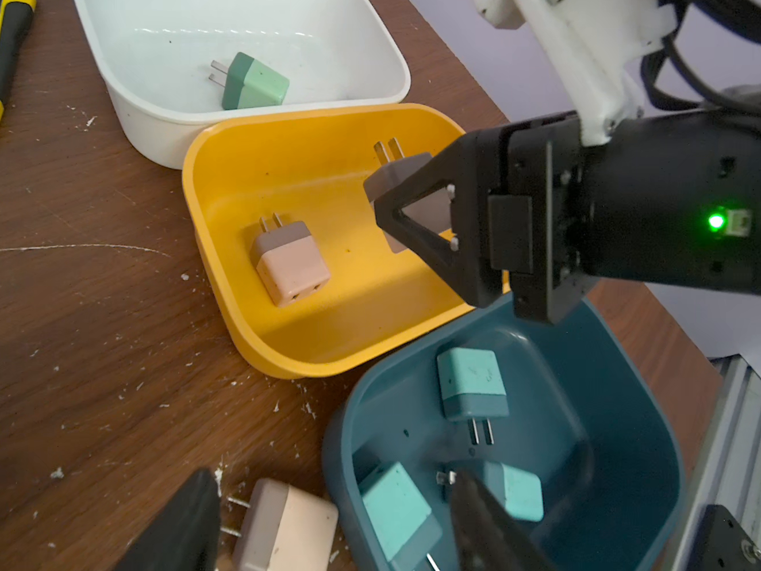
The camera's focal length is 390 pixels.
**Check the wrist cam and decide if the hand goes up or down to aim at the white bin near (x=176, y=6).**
up

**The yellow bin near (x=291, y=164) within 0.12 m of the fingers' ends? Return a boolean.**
false

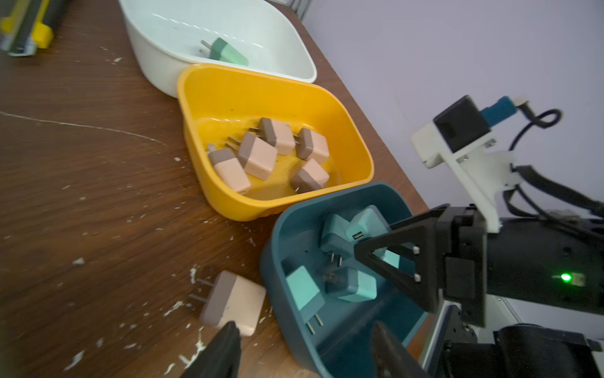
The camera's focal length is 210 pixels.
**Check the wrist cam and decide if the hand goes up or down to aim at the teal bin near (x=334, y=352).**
down

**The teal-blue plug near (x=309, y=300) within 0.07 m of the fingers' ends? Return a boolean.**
false

